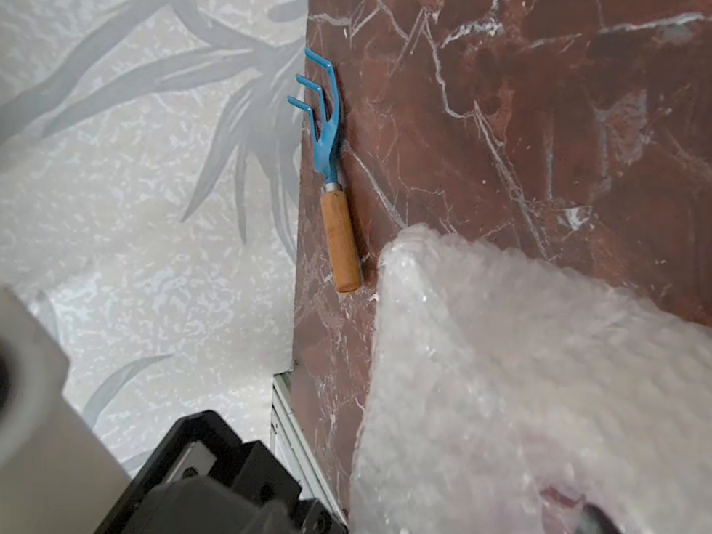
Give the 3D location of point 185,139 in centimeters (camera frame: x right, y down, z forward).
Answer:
(-17.7, -12.9, 55.0)

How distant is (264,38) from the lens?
0.538m

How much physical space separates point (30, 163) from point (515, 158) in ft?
1.559

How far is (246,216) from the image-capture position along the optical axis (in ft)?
1.981

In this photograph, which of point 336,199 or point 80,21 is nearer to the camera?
point 336,199

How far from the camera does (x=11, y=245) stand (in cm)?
53.3

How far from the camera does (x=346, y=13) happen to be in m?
0.403

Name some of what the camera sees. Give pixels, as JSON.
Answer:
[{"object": "wrap", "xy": [690, 410]}]

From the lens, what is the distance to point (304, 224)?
0.539 meters

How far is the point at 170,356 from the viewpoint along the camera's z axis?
63.8 cm

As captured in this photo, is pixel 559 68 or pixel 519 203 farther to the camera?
pixel 519 203

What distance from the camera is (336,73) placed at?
0.428m

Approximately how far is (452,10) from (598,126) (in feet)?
0.416

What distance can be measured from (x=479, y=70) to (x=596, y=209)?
10.4 centimetres

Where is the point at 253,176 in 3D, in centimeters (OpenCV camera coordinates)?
(-11.4, -10.0, 59.0)

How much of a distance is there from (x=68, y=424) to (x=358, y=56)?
1.065 feet

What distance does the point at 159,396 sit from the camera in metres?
0.653
